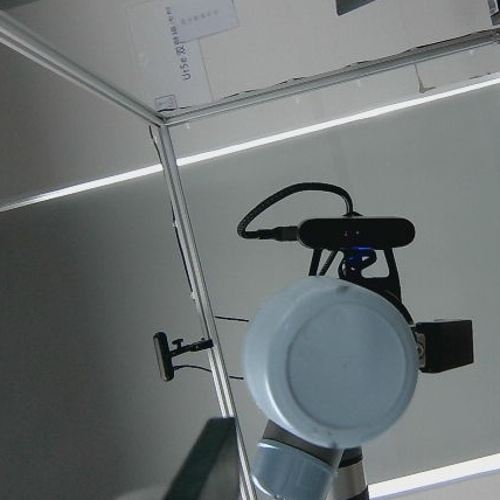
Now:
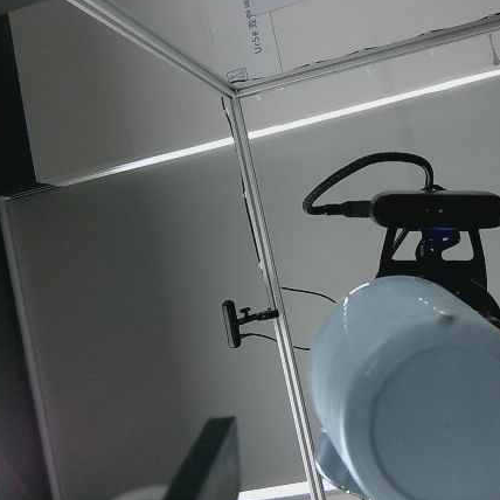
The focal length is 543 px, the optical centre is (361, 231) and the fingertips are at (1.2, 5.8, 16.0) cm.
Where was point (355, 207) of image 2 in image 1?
[284, 232]
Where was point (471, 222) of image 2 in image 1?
[385, 242]
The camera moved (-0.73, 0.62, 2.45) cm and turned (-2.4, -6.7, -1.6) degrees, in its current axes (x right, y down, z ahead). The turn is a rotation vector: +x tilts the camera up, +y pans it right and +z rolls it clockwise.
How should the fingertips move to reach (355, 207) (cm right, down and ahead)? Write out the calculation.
Match in image 1: (284, 232)
Lens distortion: small
With the camera's turn undone = (284, 232) rotated by (2.4, 6.7, 1.6) degrees = (348, 208)
Parallax in x = 348 - 355 = -7 px, too small to triangulate
Estimated depth ≈ 36.5 cm
Right of the camera = (x - centre x) × depth / focal length = (355 - 361) × 36.5 / 543 = -0.4 cm
Down from the camera = (y - centre y) × depth / focal length = (207 - 231) × 36.5 / 543 = -1.6 cm
Offset = (right, down, depth) - fingertips = (-0.4, -1.6, 36.5) - (1.2, 5.8, 16.0) = (-1.6, -7.4, 20.5) cm
Would closing now pinch that exact spot? no
